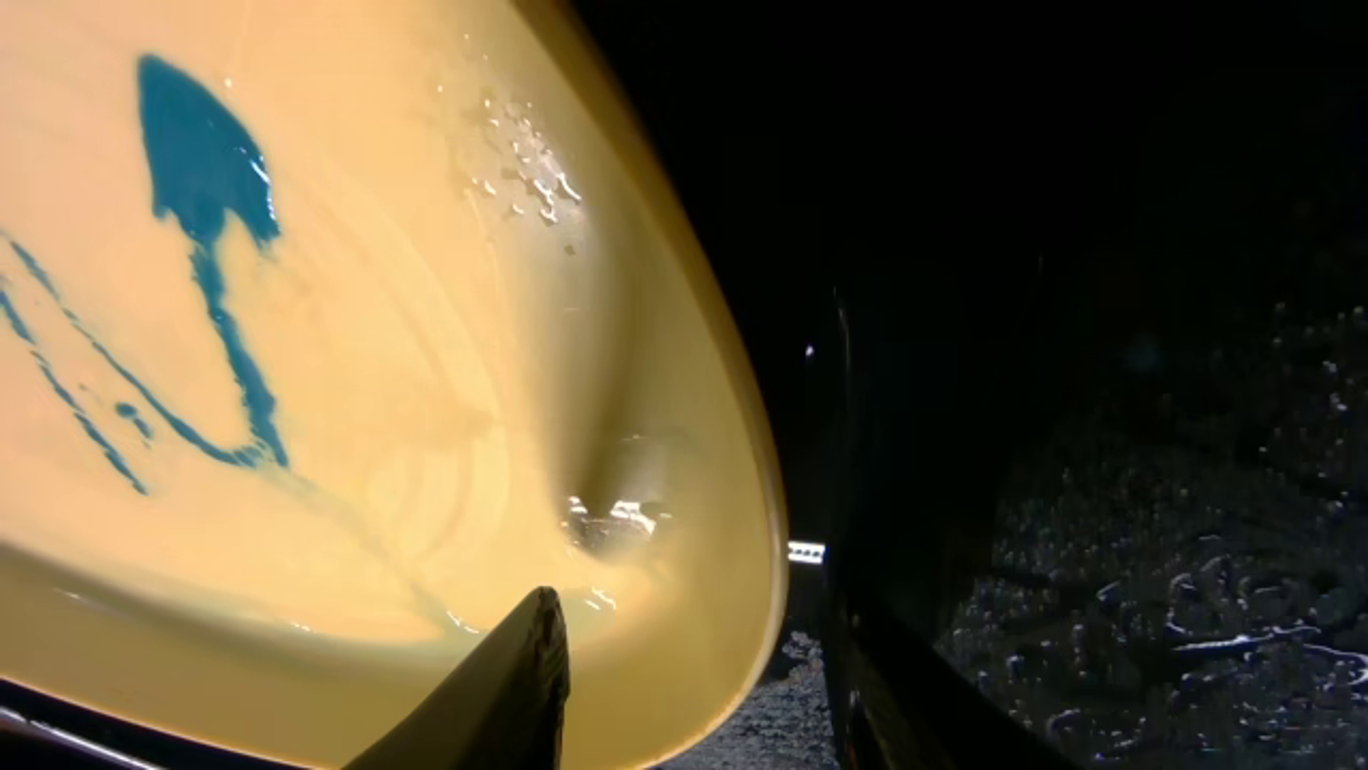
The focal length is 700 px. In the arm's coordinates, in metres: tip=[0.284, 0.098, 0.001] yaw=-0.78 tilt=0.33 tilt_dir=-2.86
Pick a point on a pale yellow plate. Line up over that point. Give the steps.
Pale yellow plate: at (154, 563)
Where the gripper would land: (686, 582)
Error right in the picture ≈ -0.111 m
Error up in the picture ≈ -0.033 m, ignoring height (the point only appears above the landing spot because of the viewpoint)
Picture right, in the arm's axes = (cos(yaw), sin(yaw)) = (cos(-0.78), sin(-0.78)) = (0.711, -0.703)
Picture up, in the arm's axes = (-sin(yaw), cos(yaw)) = (0.703, 0.711)
Move = error right * picture right + error up * picture up = -0.111 * (0.711, -0.703) + (-0.033) * (0.703, 0.711) = (-0.102, 0.055) m
New position = tip + move = (0.284, 0.098) + (-0.102, 0.055) = (0.182, 0.153) m
Length of the move = sqrt((-0.102)^2 + 0.055^2) = 0.116 m
Lined up to begin with (within 0.02 m)? 0.116 >= 0.02, so no
